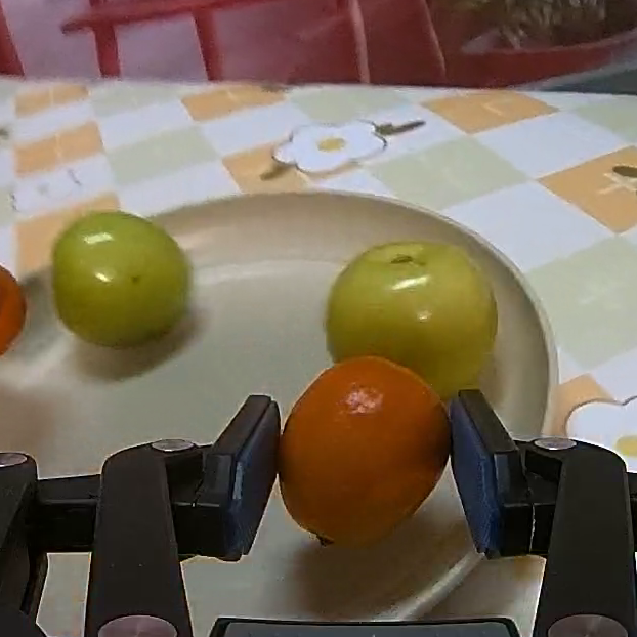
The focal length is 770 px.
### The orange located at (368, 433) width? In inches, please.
About 1.2 inches

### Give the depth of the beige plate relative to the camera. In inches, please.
About 9.3 inches

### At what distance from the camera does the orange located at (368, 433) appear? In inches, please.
About 5.2 inches

